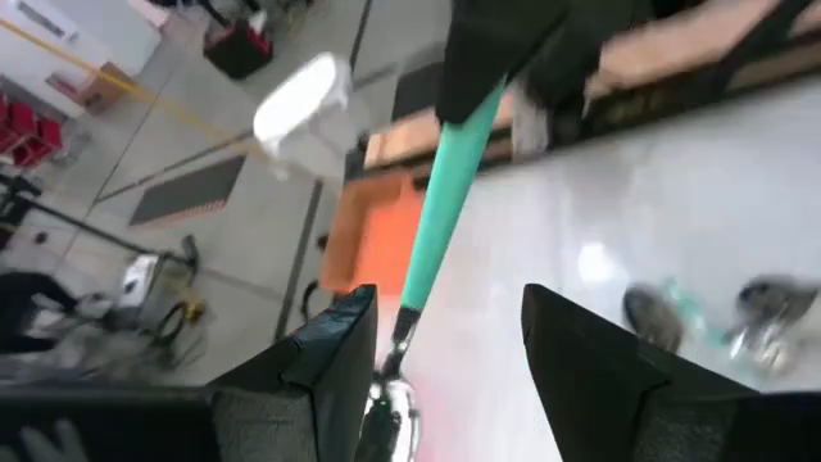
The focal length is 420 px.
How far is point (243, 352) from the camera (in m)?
2.016
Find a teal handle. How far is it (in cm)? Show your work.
Pixel: (463, 140)
Opposite edges: (409, 306), (471, 115)
Apparent span = √((471 − 409)² + (306 − 115)²) = 201 px
Actual span ≈ 7.9 cm
Depth = focal length × actual span / apparent span = 420 × 7.9 / 201 = 16.5 cm
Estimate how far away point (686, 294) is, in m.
0.413
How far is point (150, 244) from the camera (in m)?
3.086
